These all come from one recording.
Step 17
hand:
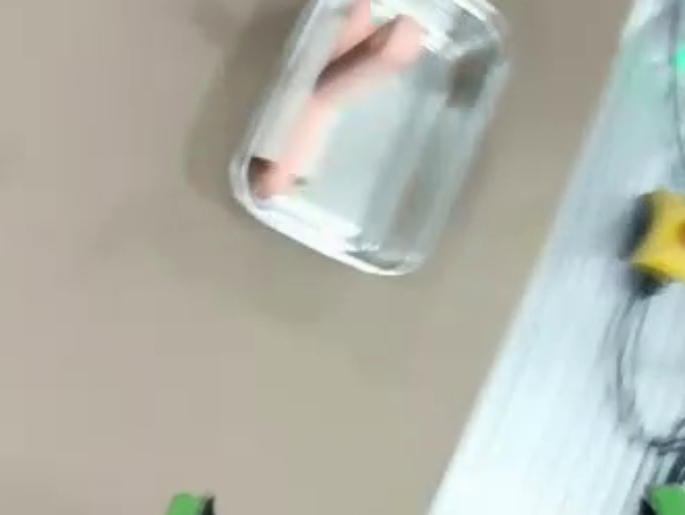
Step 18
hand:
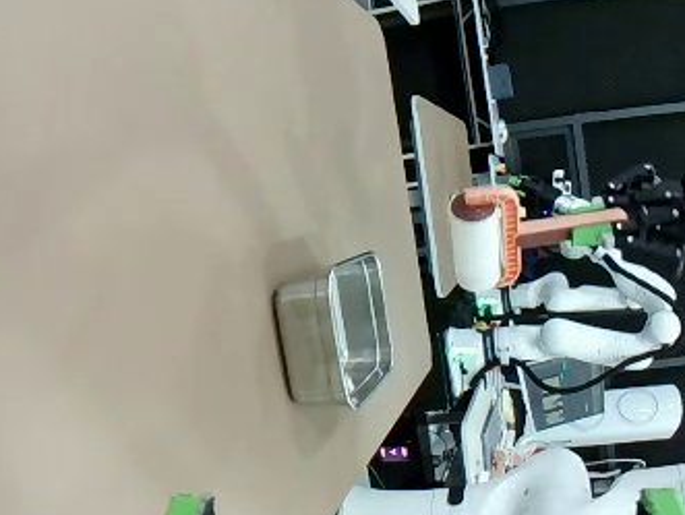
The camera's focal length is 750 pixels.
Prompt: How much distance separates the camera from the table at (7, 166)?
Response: about 0.334 metres

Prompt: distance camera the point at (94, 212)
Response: about 0.401 metres

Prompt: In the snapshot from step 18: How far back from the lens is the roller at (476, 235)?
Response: about 0.667 metres

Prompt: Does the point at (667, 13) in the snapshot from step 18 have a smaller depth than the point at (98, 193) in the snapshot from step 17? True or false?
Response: false

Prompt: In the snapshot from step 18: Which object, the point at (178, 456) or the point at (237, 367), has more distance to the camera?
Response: the point at (237, 367)

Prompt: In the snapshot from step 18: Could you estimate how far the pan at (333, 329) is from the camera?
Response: about 0.616 metres

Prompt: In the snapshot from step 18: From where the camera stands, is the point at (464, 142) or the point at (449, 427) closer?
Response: the point at (449, 427)

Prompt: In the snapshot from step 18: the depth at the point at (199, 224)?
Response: about 0.522 metres

